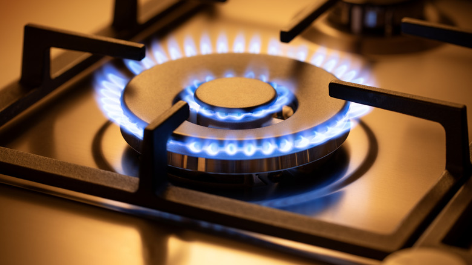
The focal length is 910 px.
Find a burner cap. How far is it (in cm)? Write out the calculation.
Location: (235, 95)
Opposite edges: (194, 95), (276, 94)
Span in the image = √((276 - 194)² + (95 - 94)²) = 82 px
Physical span ≈ 4.6 cm
Depth = focal length · physical span / span in the image = 910 · 4.6 / 82 = 51.0 cm
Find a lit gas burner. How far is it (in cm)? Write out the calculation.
Location: (235, 106)
Opposite edges: (101, 98), (366, 111)
Span in the image = √((366 - 101)² + (111 - 98)²) = 265 px
Physical span ≈ 14.5 cm
Depth = focal length · physical span / span in the image = 910 · 14.5 / 265 = 49.8 cm
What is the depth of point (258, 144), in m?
0.452
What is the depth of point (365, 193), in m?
0.459
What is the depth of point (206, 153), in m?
0.450
